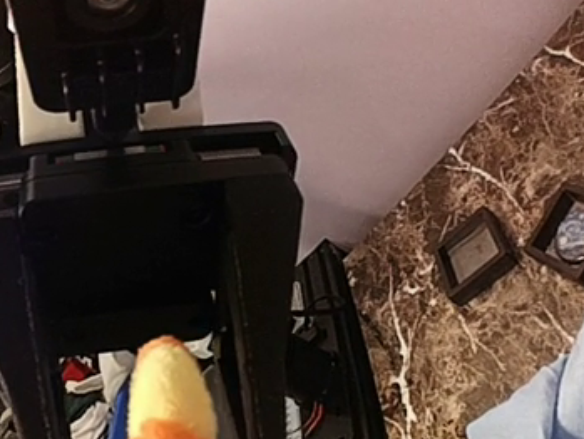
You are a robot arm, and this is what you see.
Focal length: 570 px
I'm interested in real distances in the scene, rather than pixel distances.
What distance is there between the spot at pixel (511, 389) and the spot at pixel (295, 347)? 9.0 in
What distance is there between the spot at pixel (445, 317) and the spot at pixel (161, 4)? 18.4 in
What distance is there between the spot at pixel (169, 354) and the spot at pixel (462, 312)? 18.0 in
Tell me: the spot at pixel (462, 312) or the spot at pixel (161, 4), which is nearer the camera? the spot at pixel (161, 4)
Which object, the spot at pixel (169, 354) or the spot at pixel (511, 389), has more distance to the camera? the spot at pixel (511, 389)
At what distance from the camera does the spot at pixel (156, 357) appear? 3.3 in
